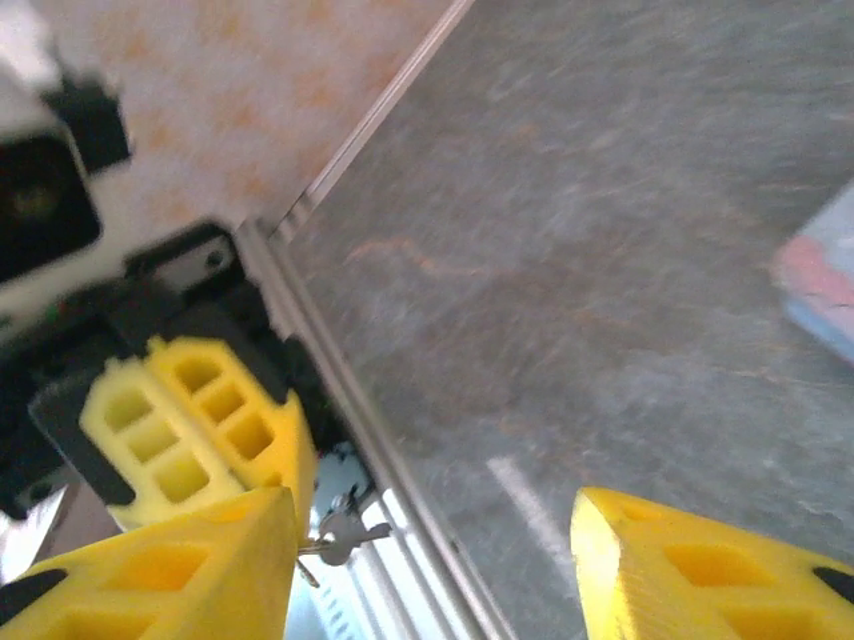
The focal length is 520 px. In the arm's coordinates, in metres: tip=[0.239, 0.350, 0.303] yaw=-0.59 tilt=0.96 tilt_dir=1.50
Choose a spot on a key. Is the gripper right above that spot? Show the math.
Key: at (342, 532)
Going straight down, the gripper lands at: (709, 501)
Gap right in the image ≈ -0.055 m
Gap up in the image ≈ -0.006 m
Image right, in the arm's axes = (cos(yaw), sin(yaw)) = (cos(-0.59), sin(-0.59)) = (0.831, -0.556)
Image up, in the arm's axes = (-sin(yaw), cos(yaw)) = (0.556, 0.831)
Move = gap right · image right + gap up · image up = -0.055 · (0.831, -0.556) + (-0.006) · (0.556, 0.831) = (-0.049, 0.026) m
New position = tip + move = (0.239, 0.350) + (-0.049, 0.026) = (0.190, 0.376) m
Length of the move = √((-0.049)² + 0.026²) = 0.055 m
Lined up (within 0.02 m)? 0.055 ≥ 0.02, so no
